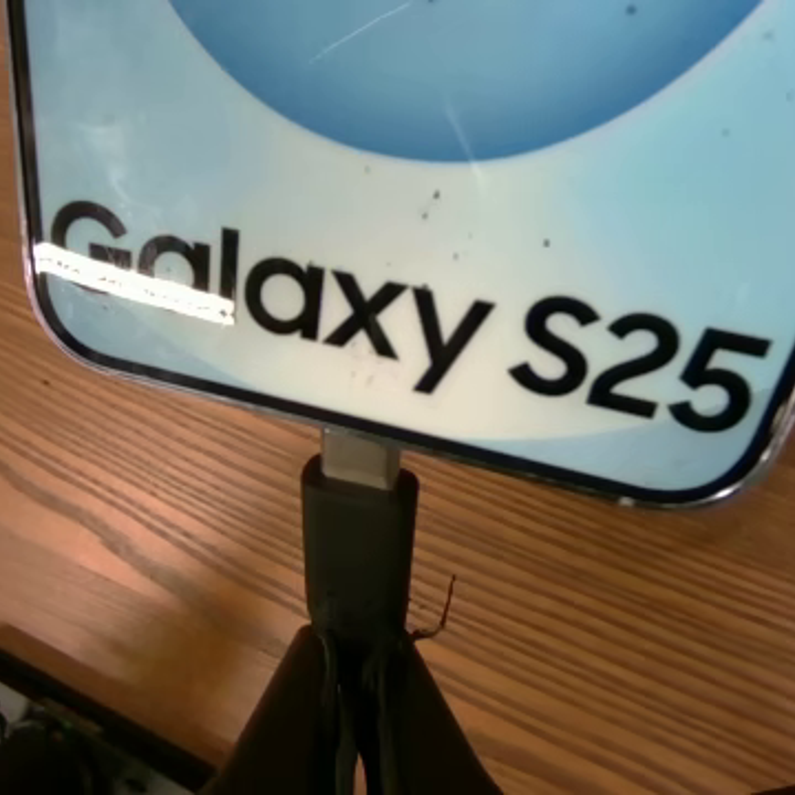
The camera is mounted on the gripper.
Input: In the wrist view, how should the gripper be shifted to sit in line with the phone, in centimeters?
Output: 1.0 right / 5.9 up
Input: I'd like the distance from the camera to the phone. Use centimeters. Leave out the unit.
Output: 5.9
